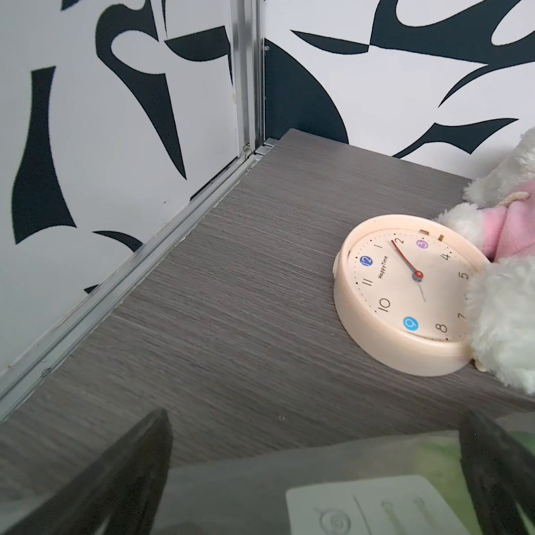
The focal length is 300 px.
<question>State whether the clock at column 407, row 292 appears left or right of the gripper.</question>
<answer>right</answer>
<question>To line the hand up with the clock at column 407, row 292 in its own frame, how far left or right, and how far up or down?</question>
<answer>right by 66 mm, down by 24 mm</answer>
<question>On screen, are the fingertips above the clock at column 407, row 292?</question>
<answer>no</answer>
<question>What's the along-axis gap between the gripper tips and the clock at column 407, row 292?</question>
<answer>109 mm</answer>
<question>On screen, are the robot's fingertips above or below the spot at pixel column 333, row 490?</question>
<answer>above</answer>
